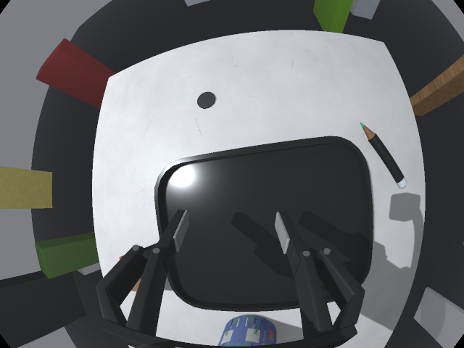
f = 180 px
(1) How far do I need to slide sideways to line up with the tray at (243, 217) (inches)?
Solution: right: 0.5in
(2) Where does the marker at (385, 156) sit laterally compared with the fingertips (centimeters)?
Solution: right: 18.5cm
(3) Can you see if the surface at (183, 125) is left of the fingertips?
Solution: yep
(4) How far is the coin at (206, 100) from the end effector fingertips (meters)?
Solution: approx. 0.157m
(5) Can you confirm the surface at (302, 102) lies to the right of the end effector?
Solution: yep
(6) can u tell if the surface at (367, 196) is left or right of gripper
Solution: right
